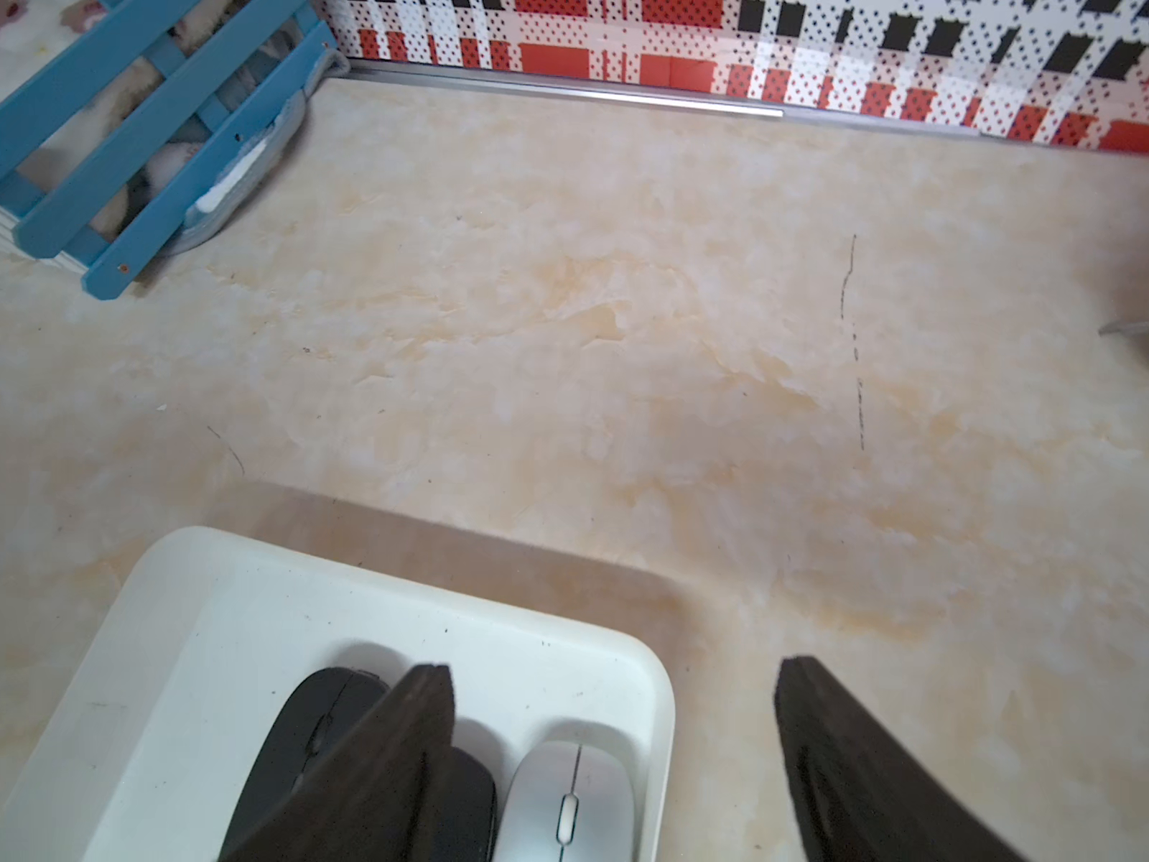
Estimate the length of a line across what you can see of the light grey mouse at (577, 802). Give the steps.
Real size: about 5.4 cm
Endpoints: (506, 802), (634, 802)
Apparent size = 634 - 506 = 128 px
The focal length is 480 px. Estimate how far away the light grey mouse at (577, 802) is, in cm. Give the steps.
Distance = focal length * real size / apparent size = 480 * 5.4 / 128 = 20.2 cm
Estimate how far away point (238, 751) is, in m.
0.238
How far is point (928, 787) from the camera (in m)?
0.063
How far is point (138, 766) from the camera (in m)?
0.240
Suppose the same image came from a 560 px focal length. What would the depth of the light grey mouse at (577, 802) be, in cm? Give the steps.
Distance = focal length * real size / apparent size = 560 * 5.4 / 128 = 23.6 cm
